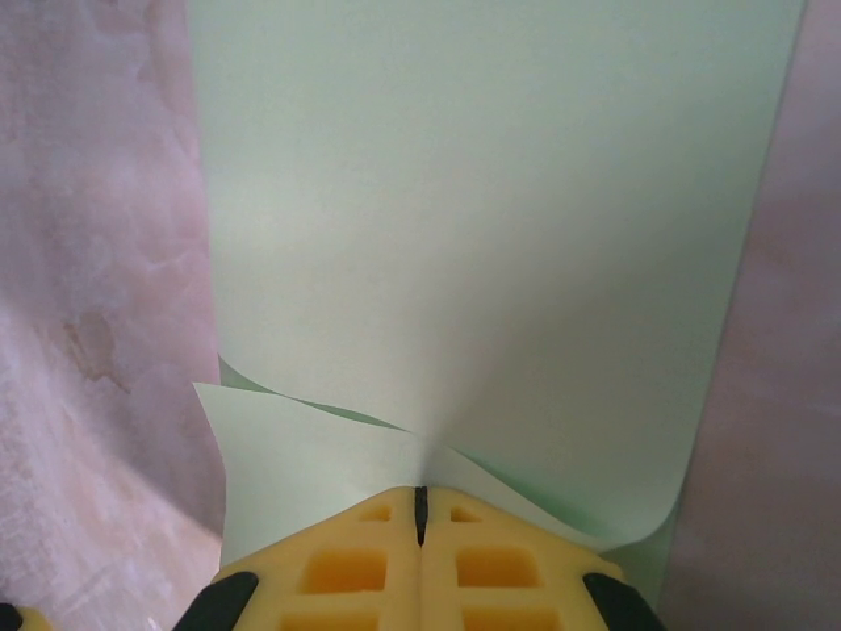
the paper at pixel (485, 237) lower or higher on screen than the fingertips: Higher.
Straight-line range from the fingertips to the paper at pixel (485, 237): 2 inches.
